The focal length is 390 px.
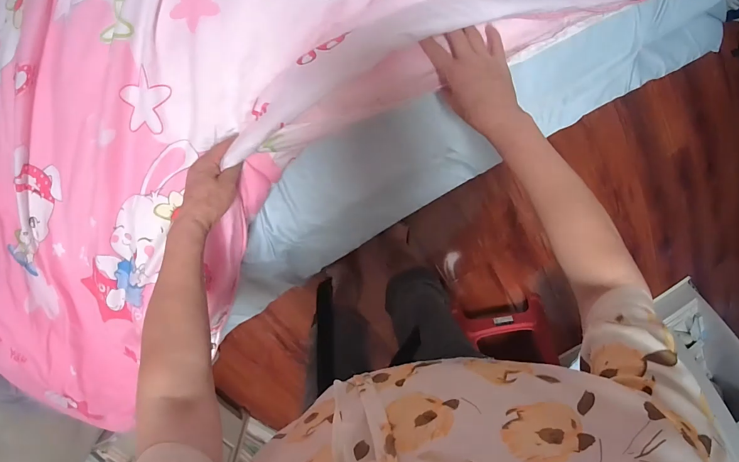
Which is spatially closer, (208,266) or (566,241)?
(566,241)

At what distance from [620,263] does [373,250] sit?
0.811 m

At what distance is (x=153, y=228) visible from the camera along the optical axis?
1.807ft

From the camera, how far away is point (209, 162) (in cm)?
44.3

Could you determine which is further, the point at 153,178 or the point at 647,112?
the point at 647,112

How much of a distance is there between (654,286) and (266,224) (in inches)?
53.88

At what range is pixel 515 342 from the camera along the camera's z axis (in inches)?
46.98

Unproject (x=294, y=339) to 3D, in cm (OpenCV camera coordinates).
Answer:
(-25.6, 36.5, 125.5)

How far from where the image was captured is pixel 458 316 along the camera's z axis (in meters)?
1.179

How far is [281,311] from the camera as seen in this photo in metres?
1.266

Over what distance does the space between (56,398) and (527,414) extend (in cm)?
96.6

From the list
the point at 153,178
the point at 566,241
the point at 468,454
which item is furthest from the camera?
the point at 153,178

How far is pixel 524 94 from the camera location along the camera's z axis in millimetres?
543

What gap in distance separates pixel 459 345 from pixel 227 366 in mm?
958

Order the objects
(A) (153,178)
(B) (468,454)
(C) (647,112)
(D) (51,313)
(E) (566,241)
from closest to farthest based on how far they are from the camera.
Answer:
(B) (468,454) < (E) (566,241) < (A) (153,178) < (D) (51,313) < (C) (647,112)

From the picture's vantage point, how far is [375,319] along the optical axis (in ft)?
3.677

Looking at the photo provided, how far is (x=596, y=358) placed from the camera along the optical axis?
10.52 inches

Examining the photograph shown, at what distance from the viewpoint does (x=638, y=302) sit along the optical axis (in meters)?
0.269

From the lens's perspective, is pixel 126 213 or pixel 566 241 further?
pixel 126 213

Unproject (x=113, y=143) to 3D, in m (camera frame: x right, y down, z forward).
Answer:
(-0.375, -0.146, 0.476)

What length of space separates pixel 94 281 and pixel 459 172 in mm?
693

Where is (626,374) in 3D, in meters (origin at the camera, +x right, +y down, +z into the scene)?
(0.194, 0.096, 0.226)

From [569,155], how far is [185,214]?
3.428ft
